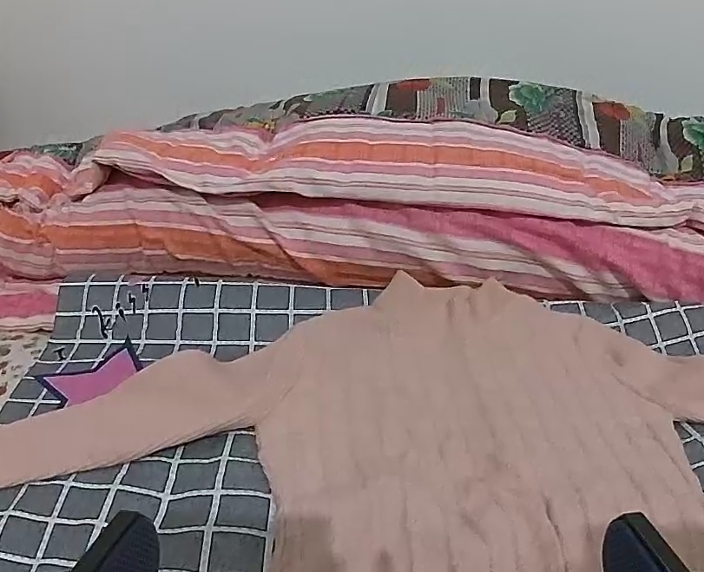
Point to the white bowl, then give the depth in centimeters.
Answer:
Not in frame
Is it pixel (x=281, y=269) or the pale pink ribbed knit sweater seen at (x=469, y=483) that's farther from the camera?
Answer:
Pixel (x=281, y=269)
Find the grey checked bedspread and give the pixel.
Answer:
(x=113, y=474)
